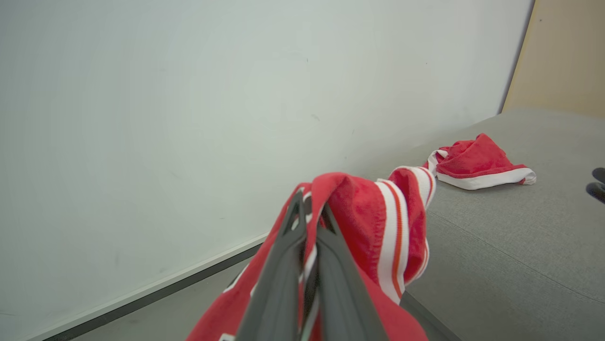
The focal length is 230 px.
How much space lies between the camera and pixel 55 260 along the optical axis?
0.523 meters

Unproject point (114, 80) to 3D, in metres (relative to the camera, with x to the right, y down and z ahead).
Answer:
(-0.382, -0.201, 0.448)

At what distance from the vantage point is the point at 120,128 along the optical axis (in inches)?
19.13

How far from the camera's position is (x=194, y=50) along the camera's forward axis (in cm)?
49.2

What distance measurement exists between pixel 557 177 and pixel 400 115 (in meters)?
0.503

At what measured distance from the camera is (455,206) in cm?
47.0

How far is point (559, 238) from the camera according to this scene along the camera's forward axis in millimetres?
362

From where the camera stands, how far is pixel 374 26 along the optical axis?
668mm

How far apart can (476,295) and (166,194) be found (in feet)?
2.357

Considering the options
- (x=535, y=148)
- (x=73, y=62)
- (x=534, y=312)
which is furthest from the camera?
(x=535, y=148)

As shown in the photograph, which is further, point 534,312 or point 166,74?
point 166,74

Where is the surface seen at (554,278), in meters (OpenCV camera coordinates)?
(0.385, 0.151, 0.332)

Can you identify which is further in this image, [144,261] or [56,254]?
[144,261]

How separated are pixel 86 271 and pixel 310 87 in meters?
0.773

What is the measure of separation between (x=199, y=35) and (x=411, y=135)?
0.832m

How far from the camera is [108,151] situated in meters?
0.492

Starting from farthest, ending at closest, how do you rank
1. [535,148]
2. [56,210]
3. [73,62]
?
[535,148] > [56,210] > [73,62]

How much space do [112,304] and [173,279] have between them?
0.166 m

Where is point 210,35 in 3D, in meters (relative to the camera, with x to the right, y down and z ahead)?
(-0.204, -0.317, 0.495)

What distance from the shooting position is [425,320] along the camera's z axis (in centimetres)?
58.5

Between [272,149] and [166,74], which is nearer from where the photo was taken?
[166,74]

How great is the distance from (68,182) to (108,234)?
157 mm

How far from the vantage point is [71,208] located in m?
0.499
